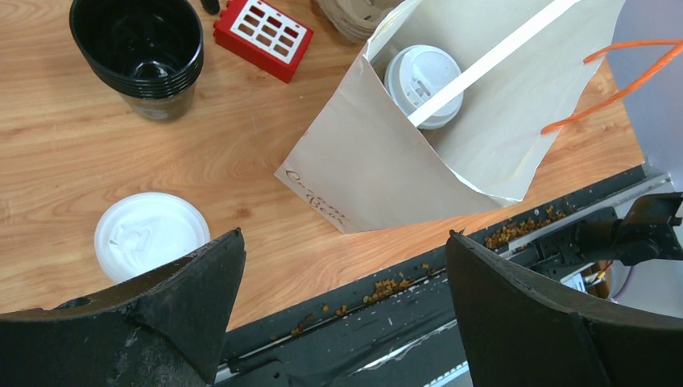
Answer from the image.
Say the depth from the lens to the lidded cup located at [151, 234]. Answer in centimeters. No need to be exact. Looks like 32 cm.
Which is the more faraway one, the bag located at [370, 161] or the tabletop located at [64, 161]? The tabletop is more distant.
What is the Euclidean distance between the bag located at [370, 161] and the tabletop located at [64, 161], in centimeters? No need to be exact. approx 31 cm
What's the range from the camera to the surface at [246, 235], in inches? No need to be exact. It's 15 in away.
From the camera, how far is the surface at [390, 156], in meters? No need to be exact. 0.21 m from the camera.
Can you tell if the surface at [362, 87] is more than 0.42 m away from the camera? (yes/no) no
